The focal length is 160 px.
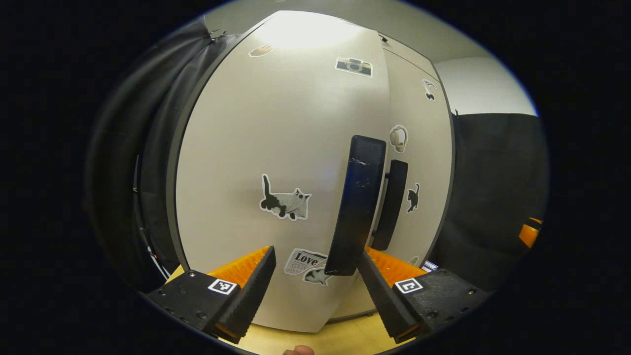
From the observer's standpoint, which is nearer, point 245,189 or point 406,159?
point 245,189

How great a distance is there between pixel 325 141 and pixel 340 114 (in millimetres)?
40

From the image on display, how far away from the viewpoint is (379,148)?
118mm

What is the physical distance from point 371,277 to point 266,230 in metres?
0.118

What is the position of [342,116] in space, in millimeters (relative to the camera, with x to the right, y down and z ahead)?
(29, -76, 153)

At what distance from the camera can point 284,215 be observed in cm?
15.7

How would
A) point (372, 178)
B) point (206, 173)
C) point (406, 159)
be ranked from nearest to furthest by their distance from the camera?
point (372, 178) < point (206, 173) < point (406, 159)

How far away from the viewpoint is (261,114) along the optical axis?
6.01 inches

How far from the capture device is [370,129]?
0.153m

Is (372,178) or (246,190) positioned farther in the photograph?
(246,190)

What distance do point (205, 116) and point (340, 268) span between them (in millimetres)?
248

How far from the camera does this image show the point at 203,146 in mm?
151

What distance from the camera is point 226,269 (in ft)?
0.273

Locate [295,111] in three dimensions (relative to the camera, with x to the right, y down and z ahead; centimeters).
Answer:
(-2.1, -8.3, 15.4)

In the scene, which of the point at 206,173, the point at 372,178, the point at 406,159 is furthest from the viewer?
the point at 406,159

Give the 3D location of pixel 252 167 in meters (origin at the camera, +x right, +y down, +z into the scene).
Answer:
(-0.065, -0.015, 0.155)

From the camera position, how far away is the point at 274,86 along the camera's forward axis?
15.2 centimetres

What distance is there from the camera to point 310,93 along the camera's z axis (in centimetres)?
15.3

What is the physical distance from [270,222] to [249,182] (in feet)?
0.176

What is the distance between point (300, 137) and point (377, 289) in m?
0.163

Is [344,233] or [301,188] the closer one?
[344,233]

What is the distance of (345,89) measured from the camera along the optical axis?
15.2 centimetres
